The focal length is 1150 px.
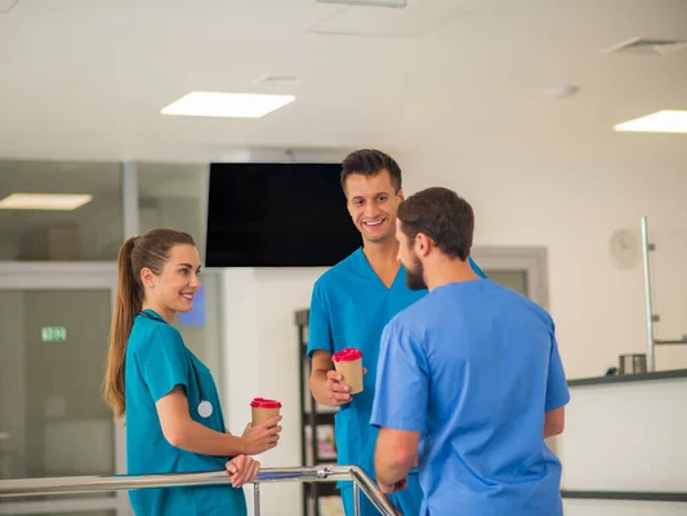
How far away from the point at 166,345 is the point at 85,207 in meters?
5.57

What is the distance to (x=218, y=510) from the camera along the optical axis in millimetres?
2536

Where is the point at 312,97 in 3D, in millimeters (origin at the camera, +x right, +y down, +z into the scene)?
(-168, -874, 6262)

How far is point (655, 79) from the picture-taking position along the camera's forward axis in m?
6.24

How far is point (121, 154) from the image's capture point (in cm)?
763

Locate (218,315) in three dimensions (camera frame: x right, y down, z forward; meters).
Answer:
(-0.90, 0.41, 8.25)

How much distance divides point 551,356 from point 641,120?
5.34 meters

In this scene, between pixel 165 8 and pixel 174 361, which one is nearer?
pixel 174 361

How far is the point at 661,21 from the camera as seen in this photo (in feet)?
17.0

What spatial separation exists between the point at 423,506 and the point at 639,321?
265 inches

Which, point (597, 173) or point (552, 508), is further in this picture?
point (597, 173)

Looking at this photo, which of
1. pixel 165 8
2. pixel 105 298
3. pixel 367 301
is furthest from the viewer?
pixel 105 298

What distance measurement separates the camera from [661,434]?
500 cm

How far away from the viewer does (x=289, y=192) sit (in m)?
6.47

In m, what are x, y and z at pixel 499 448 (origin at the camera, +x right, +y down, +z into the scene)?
(0.30, 0.36, 2.18)

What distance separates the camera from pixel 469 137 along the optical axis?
7.57 metres

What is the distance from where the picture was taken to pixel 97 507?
7671mm

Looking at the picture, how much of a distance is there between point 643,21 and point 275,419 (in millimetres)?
3312

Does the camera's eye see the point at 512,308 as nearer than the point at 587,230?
Yes

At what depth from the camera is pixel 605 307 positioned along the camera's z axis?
8571 mm

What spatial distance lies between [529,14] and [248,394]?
12.4 feet

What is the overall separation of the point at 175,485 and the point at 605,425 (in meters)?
3.42

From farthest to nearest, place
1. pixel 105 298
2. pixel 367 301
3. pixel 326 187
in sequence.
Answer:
pixel 105 298 → pixel 326 187 → pixel 367 301
